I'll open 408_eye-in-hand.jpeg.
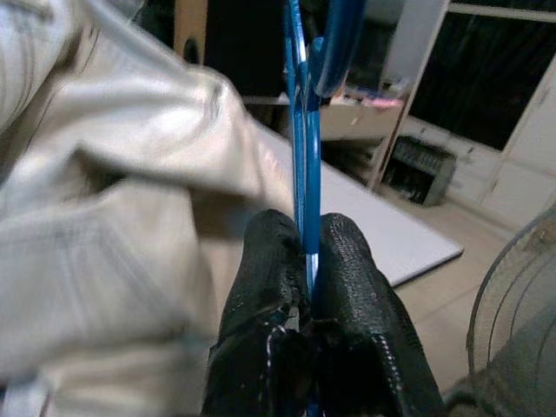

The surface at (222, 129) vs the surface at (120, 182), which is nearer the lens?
The surface at (120, 182)
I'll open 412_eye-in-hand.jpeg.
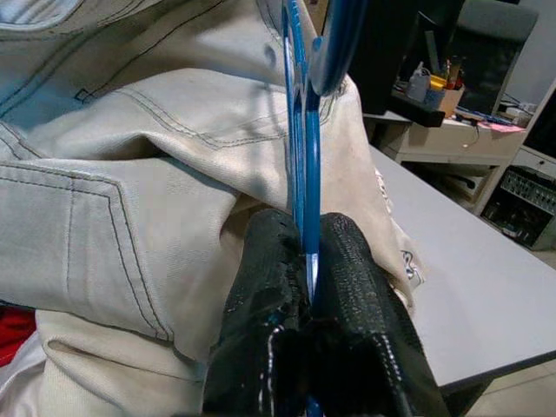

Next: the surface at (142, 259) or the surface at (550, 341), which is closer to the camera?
The surface at (142, 259)
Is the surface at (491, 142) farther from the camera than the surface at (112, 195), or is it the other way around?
The surface at (491, 142)
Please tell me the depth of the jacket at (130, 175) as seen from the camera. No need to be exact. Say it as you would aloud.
Fifteen centimetres
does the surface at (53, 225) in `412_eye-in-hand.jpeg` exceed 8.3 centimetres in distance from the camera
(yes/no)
Yes
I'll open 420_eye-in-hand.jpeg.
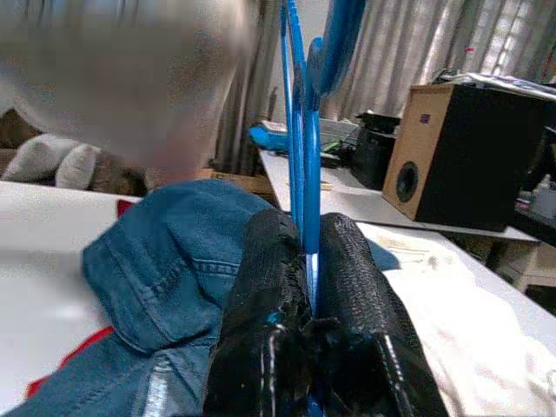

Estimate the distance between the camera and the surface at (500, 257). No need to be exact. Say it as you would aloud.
Ninety-nine centimetres
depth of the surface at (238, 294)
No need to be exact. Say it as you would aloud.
Six centimetres
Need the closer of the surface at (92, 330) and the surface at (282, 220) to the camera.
The surface at (282, 220)
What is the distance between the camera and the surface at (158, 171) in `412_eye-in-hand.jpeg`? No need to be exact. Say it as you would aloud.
Fifteen centimetres
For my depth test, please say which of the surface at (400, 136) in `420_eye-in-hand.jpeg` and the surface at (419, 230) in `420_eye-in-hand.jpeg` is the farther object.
The surface at (400, 136) in `420_eye-in-hand.jpeg`
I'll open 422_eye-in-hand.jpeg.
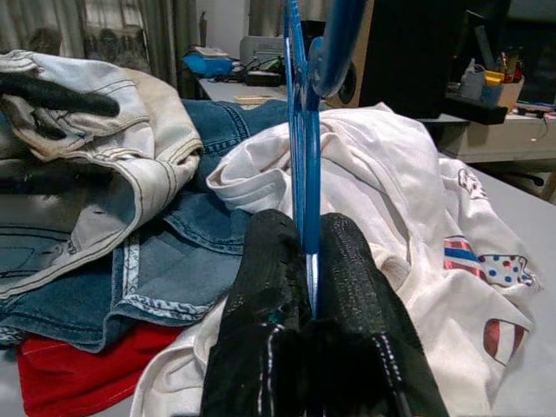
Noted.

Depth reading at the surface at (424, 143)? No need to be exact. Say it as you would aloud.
Thirty-one centimetres
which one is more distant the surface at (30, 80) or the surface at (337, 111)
The surface at (337, 111)
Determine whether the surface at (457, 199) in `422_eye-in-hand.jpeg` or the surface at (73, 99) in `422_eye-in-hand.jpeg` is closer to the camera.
The surface at (73, 99) in `422_eye-in-hand.jpeg`
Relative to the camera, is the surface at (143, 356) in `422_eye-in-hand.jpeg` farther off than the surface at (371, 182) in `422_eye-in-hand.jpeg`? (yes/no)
No
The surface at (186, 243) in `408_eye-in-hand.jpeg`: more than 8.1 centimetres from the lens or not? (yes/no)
Yes
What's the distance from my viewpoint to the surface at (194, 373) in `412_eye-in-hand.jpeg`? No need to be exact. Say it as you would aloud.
Sixteen centimetres
